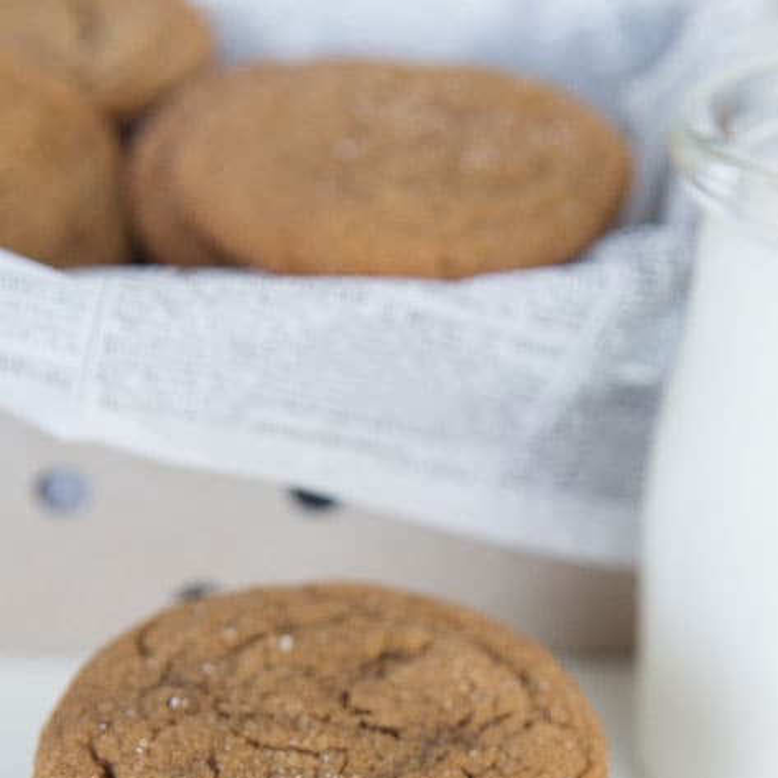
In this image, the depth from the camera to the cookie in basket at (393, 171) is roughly 0.549 m.
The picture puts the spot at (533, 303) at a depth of 0.525 m.
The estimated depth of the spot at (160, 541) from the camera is 0.551 m.
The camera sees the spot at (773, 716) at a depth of 0.514 m.
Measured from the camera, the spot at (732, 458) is 0.497 m away.
